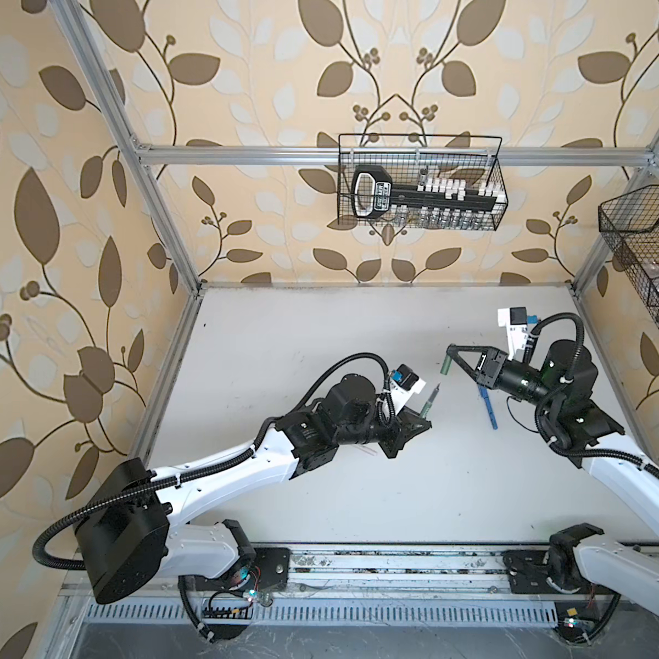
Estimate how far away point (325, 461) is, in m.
0.596
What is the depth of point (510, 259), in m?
1.183
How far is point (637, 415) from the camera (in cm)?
100.8
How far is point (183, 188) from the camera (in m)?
1.016
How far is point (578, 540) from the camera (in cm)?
64.6
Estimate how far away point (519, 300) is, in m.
1.184
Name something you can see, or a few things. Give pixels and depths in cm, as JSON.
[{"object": "back wire basket", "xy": [422, 194], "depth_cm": 84.0}, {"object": "black tool with sockets", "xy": [437, 201], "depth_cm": 84.3}]
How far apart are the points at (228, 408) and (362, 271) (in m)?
0.548
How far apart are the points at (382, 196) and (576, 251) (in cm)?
65.6
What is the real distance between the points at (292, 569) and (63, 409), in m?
0.520
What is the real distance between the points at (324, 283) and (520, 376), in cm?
73.1
